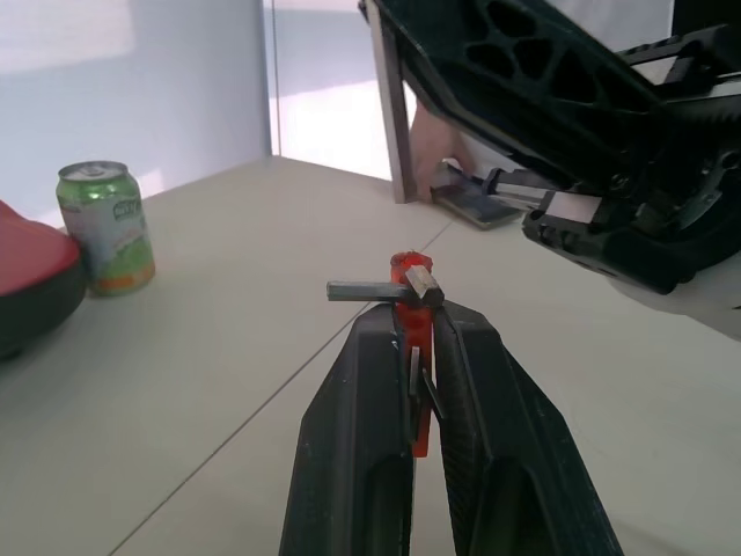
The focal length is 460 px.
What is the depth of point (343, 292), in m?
0.091
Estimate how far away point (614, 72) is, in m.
0.082
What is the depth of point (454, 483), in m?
0.067
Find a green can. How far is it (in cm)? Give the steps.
Location: (98, 196)
Edges: (90, 162), (123, 293)
Size in pixels = sqrt((123 - 90)^2 + (293 - 162)^2) = 135 px
True size ≈ 12.4 cm
Distance from the camera = focal length * true size / size in pixels = 460 * 12.4 / 135 = 42.3 cm
